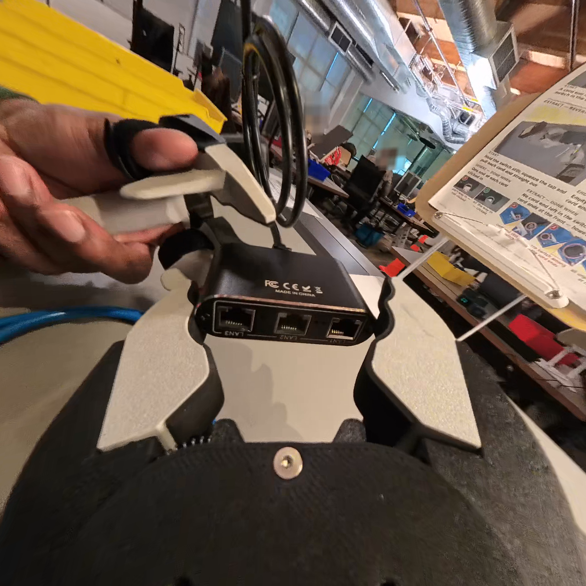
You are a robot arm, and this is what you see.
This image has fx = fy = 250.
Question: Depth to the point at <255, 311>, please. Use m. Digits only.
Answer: 0.099

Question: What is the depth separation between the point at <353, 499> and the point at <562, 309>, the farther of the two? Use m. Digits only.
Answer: 0.271

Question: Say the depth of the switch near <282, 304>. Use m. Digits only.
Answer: 0.099

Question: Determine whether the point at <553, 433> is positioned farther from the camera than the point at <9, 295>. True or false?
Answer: true

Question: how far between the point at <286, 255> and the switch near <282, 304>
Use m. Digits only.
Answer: 0.043

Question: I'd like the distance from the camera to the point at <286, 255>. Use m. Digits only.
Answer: 0.134

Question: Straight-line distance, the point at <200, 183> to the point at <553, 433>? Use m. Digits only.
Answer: 2.079

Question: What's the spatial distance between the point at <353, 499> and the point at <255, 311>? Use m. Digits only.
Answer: 0.068

